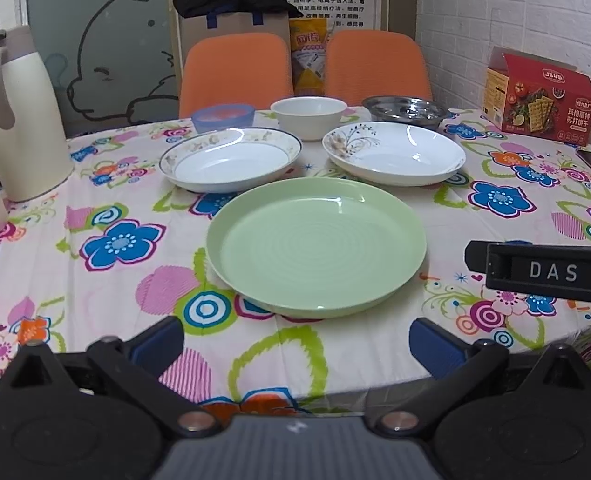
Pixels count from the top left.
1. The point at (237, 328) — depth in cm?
approximately 22.2 cm
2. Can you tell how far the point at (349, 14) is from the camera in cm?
approximately 126.3 cm
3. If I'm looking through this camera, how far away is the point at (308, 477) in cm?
approximately 4.5 cm
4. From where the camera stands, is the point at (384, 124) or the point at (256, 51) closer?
the point at (384, 124)
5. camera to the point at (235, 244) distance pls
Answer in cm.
approximately 29.3 cm
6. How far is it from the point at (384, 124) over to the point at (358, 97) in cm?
approximately 62.9 cm
